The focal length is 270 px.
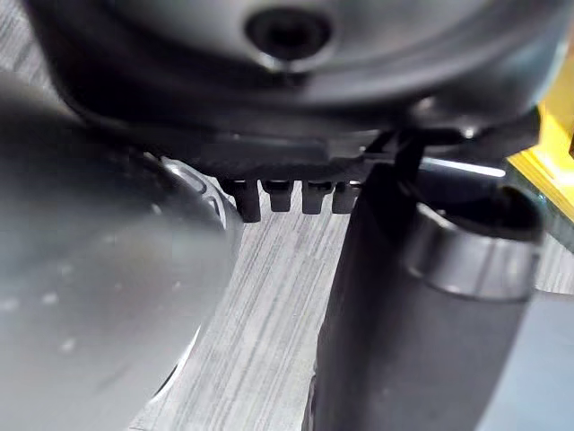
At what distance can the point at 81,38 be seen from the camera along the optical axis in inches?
1.62

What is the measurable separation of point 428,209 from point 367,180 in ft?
0.066

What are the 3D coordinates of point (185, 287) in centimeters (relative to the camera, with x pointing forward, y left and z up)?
(8.1, 3.5, -1.7)

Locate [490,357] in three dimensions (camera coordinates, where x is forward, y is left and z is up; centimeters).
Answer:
(5.0, -3.5, -2.4)

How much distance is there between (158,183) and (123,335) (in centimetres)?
3.8

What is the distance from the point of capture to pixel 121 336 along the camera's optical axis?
0.210ft

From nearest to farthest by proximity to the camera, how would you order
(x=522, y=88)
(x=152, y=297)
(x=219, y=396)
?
1. (x=522, y=88)
2. (x=152, y=297)
3. (x=219, y=396)

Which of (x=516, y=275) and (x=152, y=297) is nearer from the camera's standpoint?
(x=516, y=275)

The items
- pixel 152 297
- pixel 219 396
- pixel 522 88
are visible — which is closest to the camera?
pixel 522 88

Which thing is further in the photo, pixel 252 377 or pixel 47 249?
pixel 252 377

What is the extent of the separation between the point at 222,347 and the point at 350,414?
0.626 m

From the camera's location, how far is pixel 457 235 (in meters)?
0.045

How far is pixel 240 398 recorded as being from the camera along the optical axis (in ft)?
2.103

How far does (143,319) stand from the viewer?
68 mm

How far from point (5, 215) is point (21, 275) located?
1.0 centimetres

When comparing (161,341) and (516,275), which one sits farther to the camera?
(161,341)

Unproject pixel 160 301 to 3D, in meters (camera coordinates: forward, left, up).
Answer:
(0.072, 0.037, -0.019)

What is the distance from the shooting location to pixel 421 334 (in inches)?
2.01

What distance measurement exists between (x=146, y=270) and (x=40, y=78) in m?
0.707

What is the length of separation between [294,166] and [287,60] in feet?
0.129

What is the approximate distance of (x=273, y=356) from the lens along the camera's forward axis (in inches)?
26.18

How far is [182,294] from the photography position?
8.1cm

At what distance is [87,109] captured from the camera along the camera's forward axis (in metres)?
0.053
